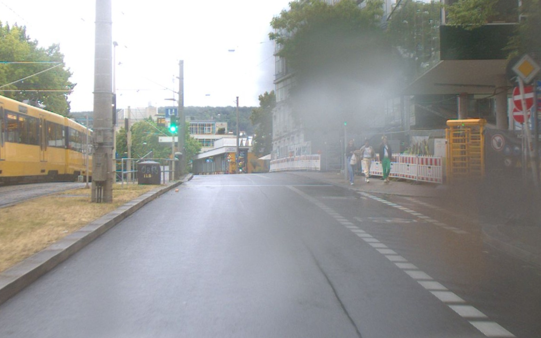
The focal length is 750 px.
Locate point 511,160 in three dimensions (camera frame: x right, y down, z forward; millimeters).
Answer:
(8032, -269, 25261)

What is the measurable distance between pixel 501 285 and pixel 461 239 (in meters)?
4.59

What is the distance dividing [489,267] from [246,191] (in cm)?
1570

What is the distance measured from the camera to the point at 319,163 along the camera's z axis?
48764mm

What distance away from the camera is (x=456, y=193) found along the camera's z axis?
24437 mm

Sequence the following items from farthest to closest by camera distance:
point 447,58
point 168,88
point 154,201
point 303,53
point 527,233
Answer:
point 303,53
point 168,88
point 447,58
point 154,201
point 527,233

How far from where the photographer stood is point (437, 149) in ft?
93.2

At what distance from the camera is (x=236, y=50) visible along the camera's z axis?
62416mm

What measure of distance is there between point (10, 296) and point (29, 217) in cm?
690

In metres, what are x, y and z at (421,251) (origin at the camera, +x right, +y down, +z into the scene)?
(2.26, 1.18, 11.39)

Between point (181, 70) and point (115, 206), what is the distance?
2959 centimetres

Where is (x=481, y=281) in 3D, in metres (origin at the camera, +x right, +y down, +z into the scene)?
(2.51, 1.27, 9.03)

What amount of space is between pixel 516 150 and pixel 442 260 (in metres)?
15.8

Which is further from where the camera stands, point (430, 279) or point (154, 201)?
point (154, 201)

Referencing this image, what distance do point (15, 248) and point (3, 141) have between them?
20290mm

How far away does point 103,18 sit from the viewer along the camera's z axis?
57.1 feet

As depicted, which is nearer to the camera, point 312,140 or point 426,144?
point 426,144

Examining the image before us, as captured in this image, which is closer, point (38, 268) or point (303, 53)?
point (38, 268)

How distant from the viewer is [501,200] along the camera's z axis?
22.1 meters

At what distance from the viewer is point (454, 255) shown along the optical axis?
1107 cm

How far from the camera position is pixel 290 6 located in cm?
5009

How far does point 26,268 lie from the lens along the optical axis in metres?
8.29

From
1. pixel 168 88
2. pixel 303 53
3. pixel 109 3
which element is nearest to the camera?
pixel 109 3
